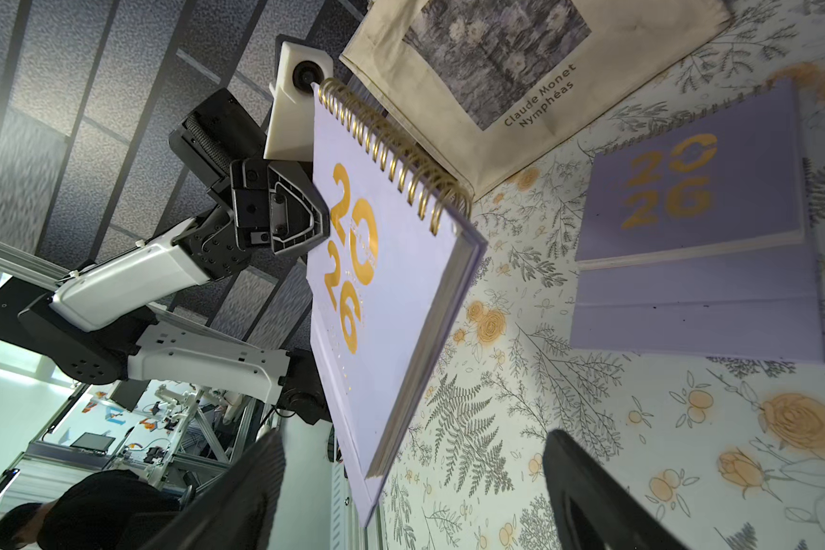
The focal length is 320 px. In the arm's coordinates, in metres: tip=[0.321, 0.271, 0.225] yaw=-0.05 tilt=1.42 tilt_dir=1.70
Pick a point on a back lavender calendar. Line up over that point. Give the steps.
Back lavender calendar: at (698, 257)
Spot straight below the gripper: below the picture
Offset right in the picture ~ 0.103 m
Offset up in the picture ~ 0.159 m
Picture right, in the arm's axes = (cos(yaw), sin(yaw)) = (cos(-0.05), sin(-0.05)) = (0.999, -0.050)
Picture up, in the arm's axes = (-sin(yaw), cos(yaw)) = (0.050, 0.999)
Move = offset right * picture right + offset up * picture up = 0.103 * (0.999, -0.050) + 0.159 * (0.050, 0.999) = (0.111, 0.154) m
Target = tip + move = (0.321, 0.271) + (0.111, 0.154) = (0.432, 0.425) m
Distance to move = sqrt(0.111**2 + 0.154**2) = 0.190 m
Lined up before moving (within 0.02 m)? 0.190 >= 0.02, so no
